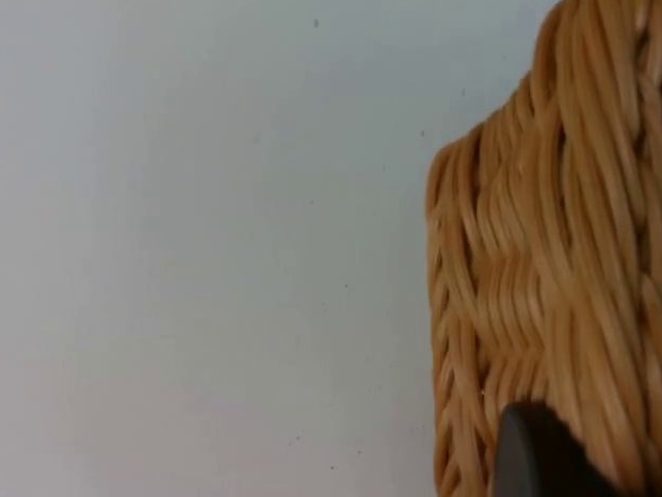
Query: i need the depth for point (147, 150)
Answer in a sentence.
Result: Point (147, 150) lies at roughly 0.194 m from the camera.
Query: What is the depth separation between point (530, 460) and point (267, 341), the farther of the two? Answer in a sentence.
Result: Relative to point (530, 460), point (267, 341) is further back by 0.106 m.
Query: what is distance of point (261, 315) to the camera
Answer in a sentence.
Result: The camera is separated from point (261, 315) by 0.202 m.
Query: How far does the camera sit from point (172, 356)? Answer in a sentence.
Result: From the viewpoint of this photo, point (172, 356) is 0.193 m away.
Query: Does point (398, 447) fall at a range of less than 0.1 m from the camera? Reply YES or NO.
Result: NO
Query: What's the distance from my viewpoint to point (375, 281)? Answer in a sentence.
Result: The range from the camera to point (375, 281) is 0.209 m.
Query: Could you tell me how far apart point (267, 341) and point (398, 447) really are? Answer in a sentence.
Result: A straight line from point (267, 341) to point (398, 447) would be 0.055 m long.
